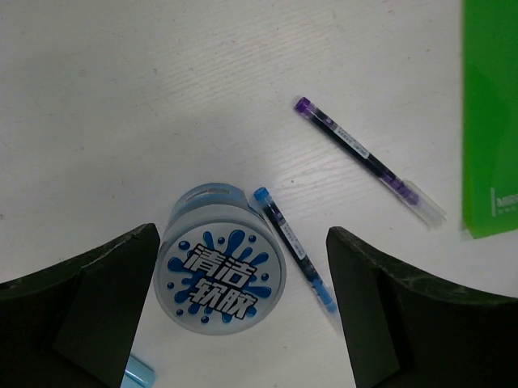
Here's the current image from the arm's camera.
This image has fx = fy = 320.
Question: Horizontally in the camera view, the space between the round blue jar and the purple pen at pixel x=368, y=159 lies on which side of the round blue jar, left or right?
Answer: Right.

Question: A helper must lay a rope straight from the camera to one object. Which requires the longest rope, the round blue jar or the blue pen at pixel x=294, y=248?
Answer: The blue pen.

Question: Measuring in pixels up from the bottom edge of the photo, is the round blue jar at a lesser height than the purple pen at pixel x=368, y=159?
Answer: Yes.

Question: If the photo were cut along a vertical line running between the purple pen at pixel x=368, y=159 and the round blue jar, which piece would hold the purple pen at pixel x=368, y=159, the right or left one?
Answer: Right.

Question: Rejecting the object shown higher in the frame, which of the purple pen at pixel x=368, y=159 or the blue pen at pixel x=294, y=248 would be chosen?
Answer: The blue pen.

